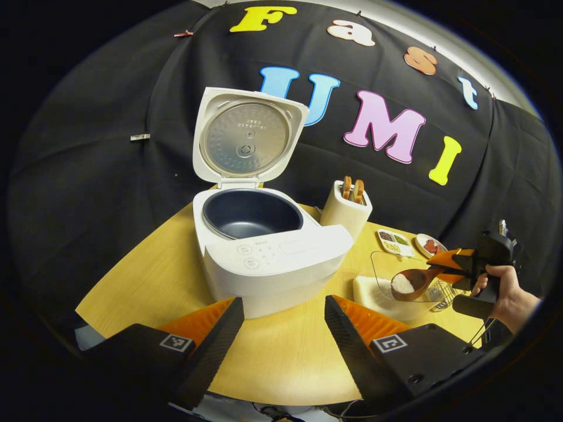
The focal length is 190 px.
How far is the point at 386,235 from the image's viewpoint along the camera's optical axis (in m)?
0.676

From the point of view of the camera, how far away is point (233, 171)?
42.9 centimetres

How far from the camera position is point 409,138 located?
63.2 centimetres

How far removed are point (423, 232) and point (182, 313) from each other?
1.138m

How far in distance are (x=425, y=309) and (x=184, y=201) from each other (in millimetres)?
1109

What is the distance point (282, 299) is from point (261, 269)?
105 mm

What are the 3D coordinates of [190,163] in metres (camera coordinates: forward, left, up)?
(0.772, 0.419, 0.253)

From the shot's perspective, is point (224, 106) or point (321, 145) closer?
point (224, 106)

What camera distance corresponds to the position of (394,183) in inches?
29.11

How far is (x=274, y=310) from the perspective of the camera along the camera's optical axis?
0.290m

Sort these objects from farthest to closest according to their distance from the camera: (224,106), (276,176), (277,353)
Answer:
(276,176) → (224,106) → (277,353)

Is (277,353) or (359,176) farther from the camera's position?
(359,176)

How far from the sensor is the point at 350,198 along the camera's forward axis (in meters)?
0.563

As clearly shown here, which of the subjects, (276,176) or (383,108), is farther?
(383,108)

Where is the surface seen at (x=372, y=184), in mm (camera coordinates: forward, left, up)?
(760, -403, 137)

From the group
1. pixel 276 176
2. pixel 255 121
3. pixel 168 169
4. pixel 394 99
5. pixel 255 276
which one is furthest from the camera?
pixel 168 169

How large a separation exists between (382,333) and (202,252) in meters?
0.244

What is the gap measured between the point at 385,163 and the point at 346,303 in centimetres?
78.3

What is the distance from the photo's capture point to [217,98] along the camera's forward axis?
0.281 meters

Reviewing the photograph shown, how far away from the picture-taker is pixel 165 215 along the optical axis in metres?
0.843

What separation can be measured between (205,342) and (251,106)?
0.411 metres

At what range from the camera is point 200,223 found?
309mm

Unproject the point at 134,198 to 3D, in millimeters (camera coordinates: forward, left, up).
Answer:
(687, 695, 73)
